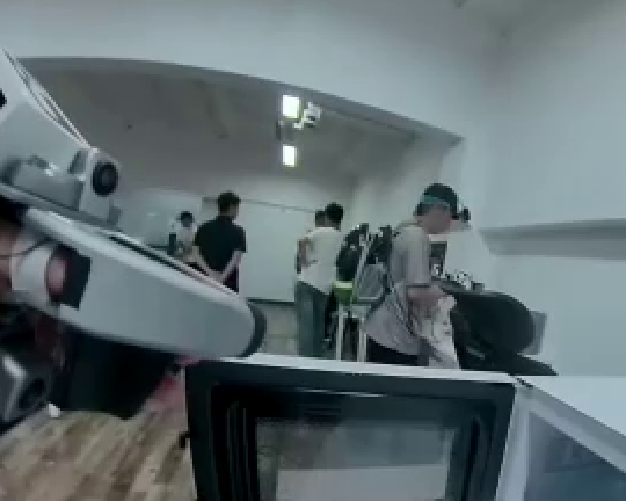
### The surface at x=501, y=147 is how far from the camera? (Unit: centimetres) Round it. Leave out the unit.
215

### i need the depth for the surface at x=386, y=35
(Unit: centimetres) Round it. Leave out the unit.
240

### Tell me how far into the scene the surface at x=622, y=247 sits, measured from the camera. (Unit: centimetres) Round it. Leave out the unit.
114

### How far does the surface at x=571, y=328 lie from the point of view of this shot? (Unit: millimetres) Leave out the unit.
1362

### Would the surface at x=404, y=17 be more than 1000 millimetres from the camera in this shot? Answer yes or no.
yes

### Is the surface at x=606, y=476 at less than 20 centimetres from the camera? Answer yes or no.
no

